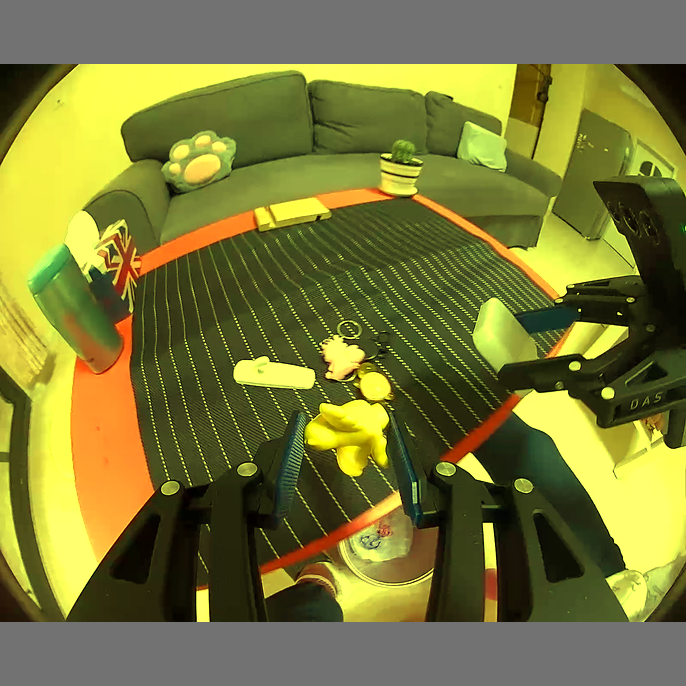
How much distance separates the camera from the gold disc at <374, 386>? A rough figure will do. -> 22 centimetres
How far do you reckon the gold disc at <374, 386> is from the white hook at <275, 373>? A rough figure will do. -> 9 centimetres
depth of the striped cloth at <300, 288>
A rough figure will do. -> 29 centimetres
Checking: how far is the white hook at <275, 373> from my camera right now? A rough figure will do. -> 23 centimetres
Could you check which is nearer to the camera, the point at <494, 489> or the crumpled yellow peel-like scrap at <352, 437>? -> the point at <494, 489>
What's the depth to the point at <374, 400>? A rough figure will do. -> 21 centimetres
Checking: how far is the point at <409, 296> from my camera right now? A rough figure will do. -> 30 centimetres
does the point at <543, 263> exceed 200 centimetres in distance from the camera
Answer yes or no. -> no
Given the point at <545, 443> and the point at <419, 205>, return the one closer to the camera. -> the point at <545, 443>
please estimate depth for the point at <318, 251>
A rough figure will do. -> 35 centimetres
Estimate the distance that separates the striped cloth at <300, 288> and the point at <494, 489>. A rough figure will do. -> 27 centimetres
